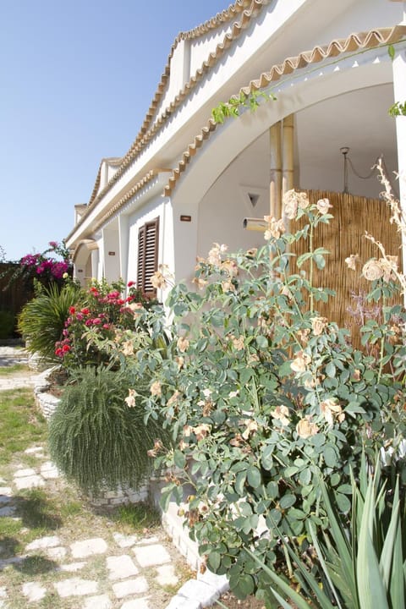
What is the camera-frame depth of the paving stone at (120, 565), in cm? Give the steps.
Edge pixels: (109, 576), (138, 569)
Physical span across the view ≈ 20.4 cm
Span in pixels = √((138 − 109)² + (576 − 569)²) = 30 px
Focal length ≈ 490 px
Depth = focal length × physical span ÷ span in pixels = 490 × 20.4 ÷ 30 = 333.2 cm
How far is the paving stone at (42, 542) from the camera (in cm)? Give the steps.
Edge pixels: (25, 547), (60, 541)
Physical span across the view ≈ 26.5 cm
Span in pixels = √((60 − 25)² + (547 − 541)²) = 36 px
Depth = focal length × physical span ÷ span in pixels = 490 × 26.5 ÷ 36 = 360.7 cm
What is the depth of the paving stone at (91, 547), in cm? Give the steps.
Edge pixels: (70, 551), (107, 544)
Physical span across the view ≈ 27.5 cm
Span in pixels = √((107 − 70)² + (551 − 544)²) = 38 px
Depth = focal length × physical span ÷ span in pixels = 490 × 27.5 ÷ 38 = 354.6 cm
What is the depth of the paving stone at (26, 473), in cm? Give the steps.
Edge pixels: (13, 474), (35, 471)
Physical span across the view ≈ 22.8 cm
Span in pixels = √((35 − 13)² + (474 − 471)²) = 22 px
Depth = focal length × physical span ÷ span in pixels = 490 × 22.8 ÷ 22 = 507.8 cm
